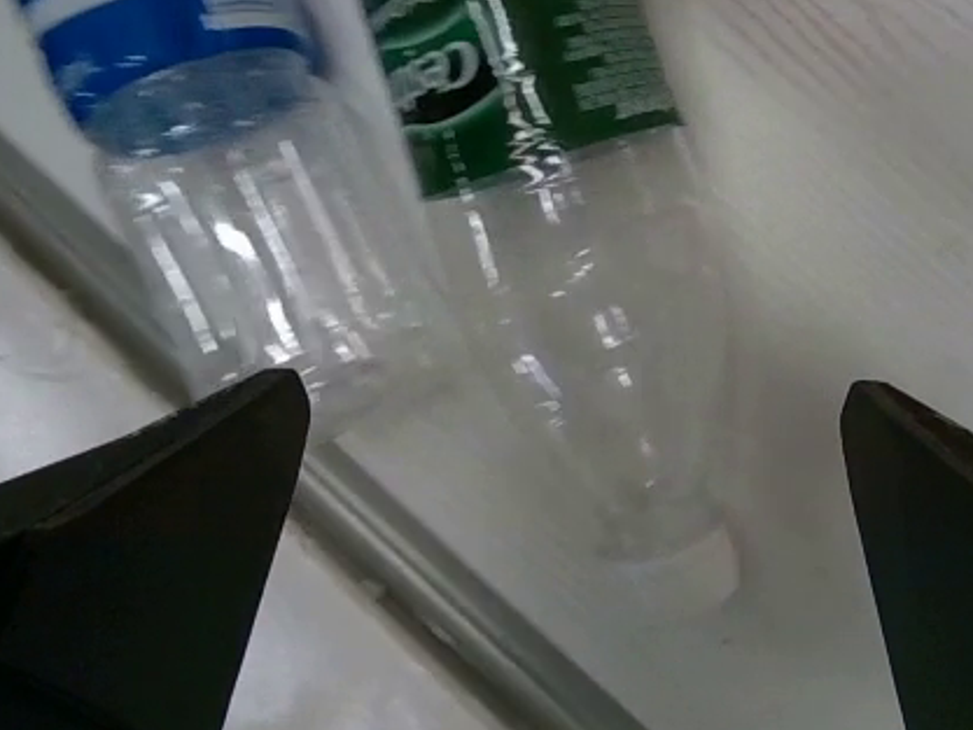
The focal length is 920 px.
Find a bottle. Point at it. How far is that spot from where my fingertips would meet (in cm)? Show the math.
Where the fingertips would meet: at (570, 405), depth ≈ 14.9 cm
Bottle: at (159, 15), depth ≈ 21.6 cm
Ahead = object depth − fingertip depth = 21.6 − 14.9 = 6.7 cm
Right of the fingertips ≈ -10.1 cm
Down from the fingertips ≈ -8.5 cm
Distance = √(ahead² + right² + down²) = √(6.7² + (-10.1)² + (-8.5)²) = 14.8 cm
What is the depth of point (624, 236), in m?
0.209
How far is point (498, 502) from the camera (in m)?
0.277
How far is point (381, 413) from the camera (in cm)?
28.3
